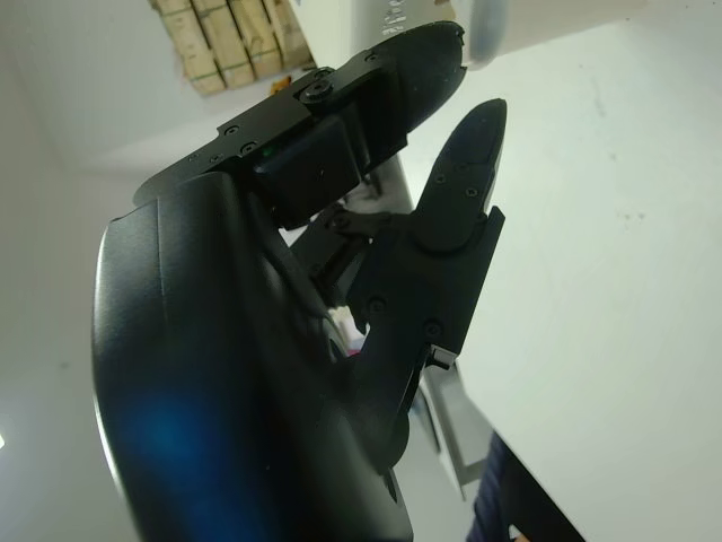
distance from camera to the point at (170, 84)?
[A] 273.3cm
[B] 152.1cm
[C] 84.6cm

[A]

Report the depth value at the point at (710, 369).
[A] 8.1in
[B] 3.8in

[A]

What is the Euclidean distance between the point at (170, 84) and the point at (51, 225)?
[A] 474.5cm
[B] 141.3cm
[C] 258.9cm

[B]

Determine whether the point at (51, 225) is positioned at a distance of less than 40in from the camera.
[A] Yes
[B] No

[B]

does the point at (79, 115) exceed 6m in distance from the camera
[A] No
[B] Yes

[A]

